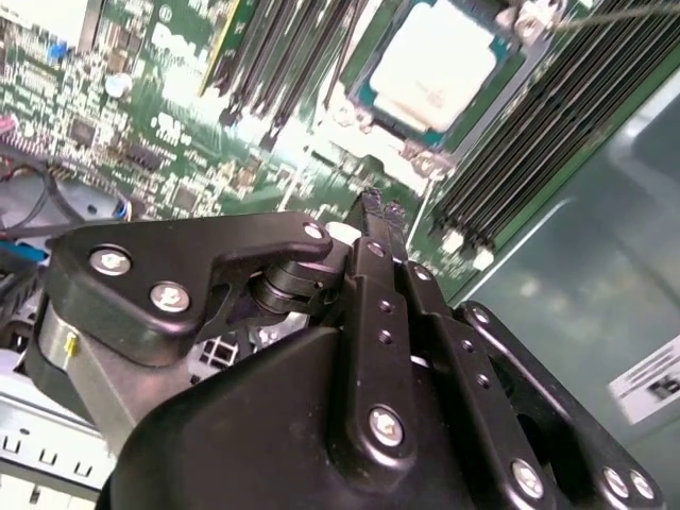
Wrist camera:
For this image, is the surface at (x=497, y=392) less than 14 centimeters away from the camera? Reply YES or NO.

YES

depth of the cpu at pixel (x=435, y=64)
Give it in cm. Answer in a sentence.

From the look of it, the cpu at pixel (x=435, y=64) is 17.9 centimeters from the camera.

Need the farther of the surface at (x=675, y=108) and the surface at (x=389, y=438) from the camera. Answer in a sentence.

Comparing how far the surface at (x=675, y=108) and the surface at (x=389, y=438) are from the camera, the farther is the surface at (x=675, y=108).

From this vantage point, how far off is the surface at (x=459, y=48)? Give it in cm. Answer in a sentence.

Along the camera's viewing axis, the surface at (x=459, y=48) is 17.5 centimeters out.

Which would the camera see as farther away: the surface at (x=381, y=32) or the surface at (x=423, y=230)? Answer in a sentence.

Measured from the camera, the farther of the surface at (x=381, y=32) and the surface at (x=423, y=230) is the surface at (x=423, y=230).

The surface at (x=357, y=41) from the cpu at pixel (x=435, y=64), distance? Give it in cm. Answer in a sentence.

Measured point to point, the surface at (x=357, y=41) and the cpu at pixel (x=435, y=64) are 3.5 centimeters apart.

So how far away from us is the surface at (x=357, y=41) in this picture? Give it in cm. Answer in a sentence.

The distance from the camera to the surface at (x=357, y=41) comes out to 18.0 centimeters.

